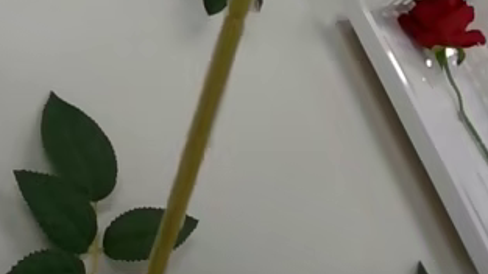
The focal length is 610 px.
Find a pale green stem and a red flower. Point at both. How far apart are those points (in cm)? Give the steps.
Pale green stem: pixel (442, 55), depth ≈ 75.0 cm
Red flower: pixel (431, 21), depth ≈ 71.4 cm
Gap across the image ≈ 4.7 cm
Depth gap = 75.0 − 71.4 = 3.6 cm
Straight-line distance = √(gap across the image² + depth gap²) = √(4.7² + 3.6²) = 5.9 cm
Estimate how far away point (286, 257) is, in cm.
45.2
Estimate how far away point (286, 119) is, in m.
0.529
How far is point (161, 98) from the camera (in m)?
0.448
